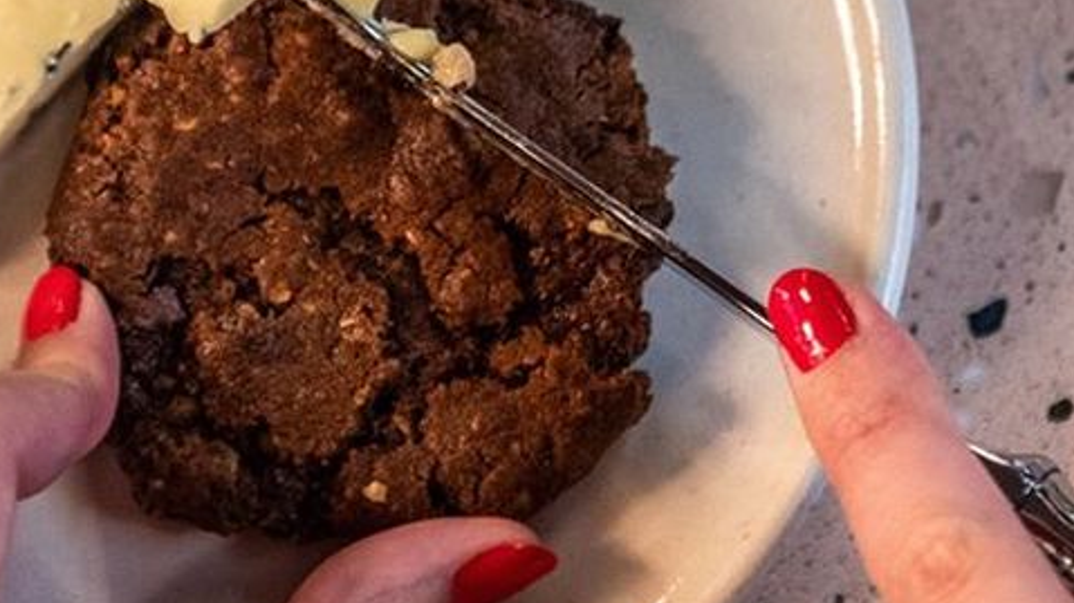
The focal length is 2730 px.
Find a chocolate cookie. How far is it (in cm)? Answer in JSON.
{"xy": [362, 256], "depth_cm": 34.3}
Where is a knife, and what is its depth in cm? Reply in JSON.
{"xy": [1016, 476], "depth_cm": 32.0}
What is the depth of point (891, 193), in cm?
35.3
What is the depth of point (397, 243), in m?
0.343
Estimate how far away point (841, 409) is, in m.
0.312
